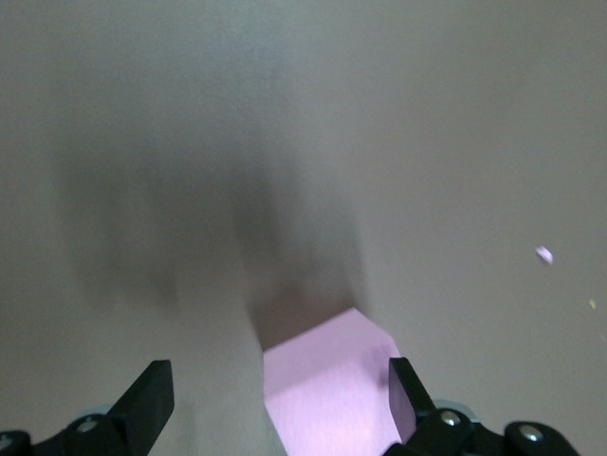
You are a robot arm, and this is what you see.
Is it more than 50 cm from the camera to point column 145, row 256? True or false?
false
How far does point column 371, row 106 lie from the point of view of this shot (cm)? Leave out the unit.
22.4
is the camera less than 9 cm away from point column 116, row 135
True or false?
false
Estimate, in the real 3D scene, the distance from point column 85, row 386 to point column 313, row 377. Give it in cm. Leave out the unit.
13.1
If you measured straight from point column 158, row 76 to point column 342, row 200 with a ruler, what would you get (cm)? Leave out the unit.
12.7
